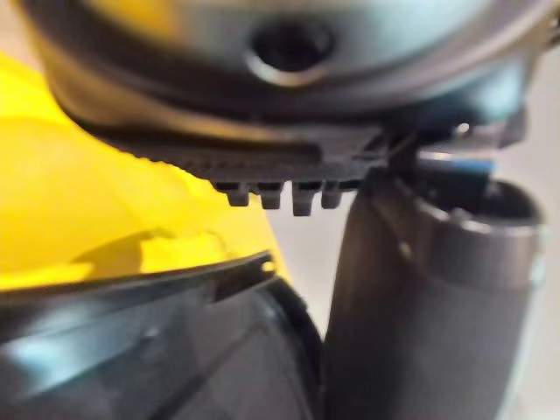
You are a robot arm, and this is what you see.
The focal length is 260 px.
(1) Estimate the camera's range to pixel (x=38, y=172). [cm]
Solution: Roughly 10 centimetres.
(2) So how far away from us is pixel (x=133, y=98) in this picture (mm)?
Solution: Roughly 49 millimetres.
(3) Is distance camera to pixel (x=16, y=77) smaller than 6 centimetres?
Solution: No.
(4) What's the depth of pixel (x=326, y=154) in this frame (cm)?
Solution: Roughly 6 centimetres.
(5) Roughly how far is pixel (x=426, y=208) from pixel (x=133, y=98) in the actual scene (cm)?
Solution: Roughly 6 centimetres.
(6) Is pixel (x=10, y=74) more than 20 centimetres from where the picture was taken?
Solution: No.
